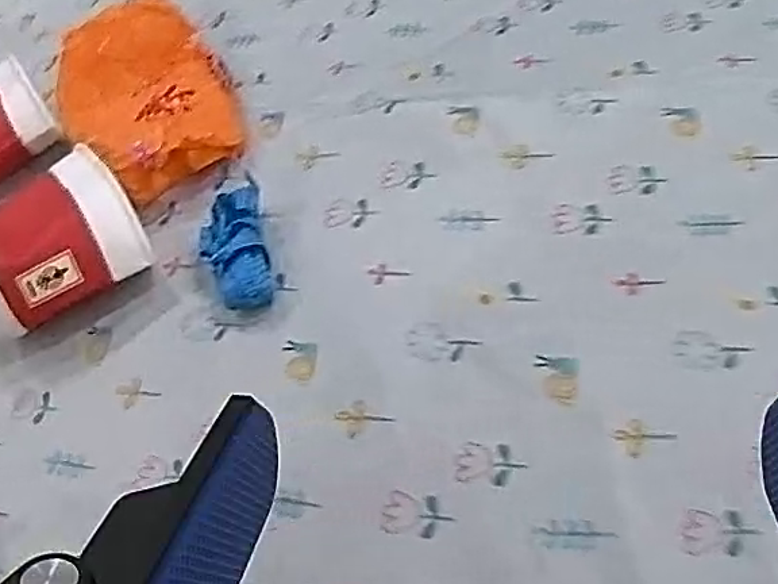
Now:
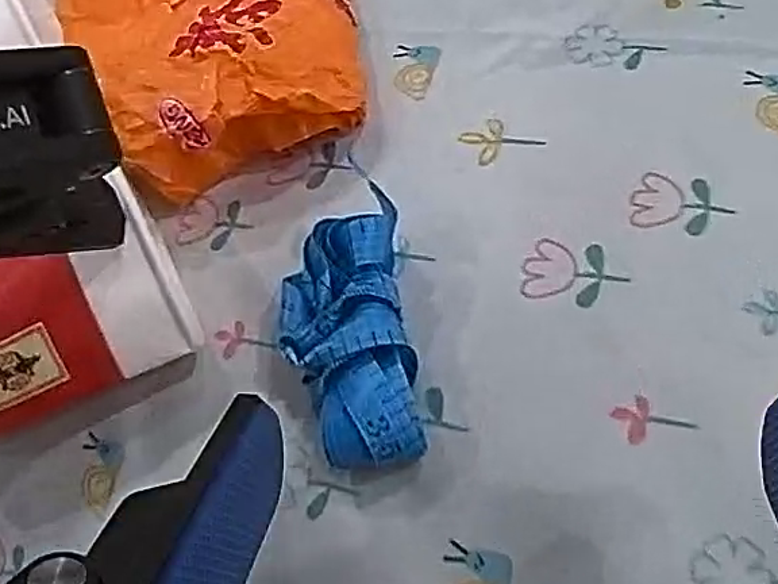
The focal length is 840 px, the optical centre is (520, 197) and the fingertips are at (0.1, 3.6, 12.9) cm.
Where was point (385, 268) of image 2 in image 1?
[253, 213]
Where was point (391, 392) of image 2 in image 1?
[256, 266]
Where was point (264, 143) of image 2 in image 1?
[188, 166]
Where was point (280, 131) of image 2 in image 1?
[197, 158]
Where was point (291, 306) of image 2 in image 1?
[204, 238]
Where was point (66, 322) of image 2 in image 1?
[83, 249]
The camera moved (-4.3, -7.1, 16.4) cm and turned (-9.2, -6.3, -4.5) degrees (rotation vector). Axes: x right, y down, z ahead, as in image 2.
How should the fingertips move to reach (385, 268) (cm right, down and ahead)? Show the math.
Same point in image 1: (253, 213)
Lens distortion: small
Corrected for the turn = (253, 213) rotated by (9.2, 6.3, 4.5) degrees = (354, 62)
Disparity in y = 62 - 268 = -206 px
Pixels from centre = 62 - 197 = -135 px
Depth = (focal length * move down - pixels from centre * move ahead) / disparity = (840 * (-7.1) - (-135) * 16.4) / (-206) = (-5964 - (-2214)) / (-206) = -3750 / (-206) = 18.2 cm
Right of the camera = (x - centre x) * depth / focal length = (385 - 520) * 18.2 / 840 = -2.9 cm
Down from the camera = (y - centre y) * depth / focal length = (268 - 197) * 18.2 / 840 = 1.5 cm
From the fingertips = (right, down, depth) - fingertips = (-2.9, 1.5, 18.2) - (0.1, 3.6, 12.9) = (-3.0, -2.1, 5.3) cm
Between the fingers? no
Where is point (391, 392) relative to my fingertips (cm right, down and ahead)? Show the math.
Same point in image 1: (256, 266)
Lens distortion: small
Corrected for the turn = (256, 266) rotated by (9.2, 6.3, 4.5) degrees = (355, 114)
Disparity in y = 114 - 392 = -278 px
Pixels from centre = 114 - 197 = -83 px
Depth = (focal length * move down - pixels from centre * move ahead) / disparity = (840 * (-7.1) - (-83) * 16.4) / (-278) = (-5964 - (-1361.2)) / (-278) = -4602.8 / (-278) = 16.6 cm
Right of the camera = (x - centre x) * depth / focal length = (391 - 520) * 16.6 / 840 = -2.5 cm
Down from the camera = (y - centre y) * depth / focal length = (392 - 197) * 16.6 / 840 = 3.9 cm
From the fingertips = (right, down, depth) - fingertips = (-2.5, 3.9, 16.6) - (0.1, 3.6, 12.9) = (-2.6, 0.3, 3.7) cm
Between the fingers? no
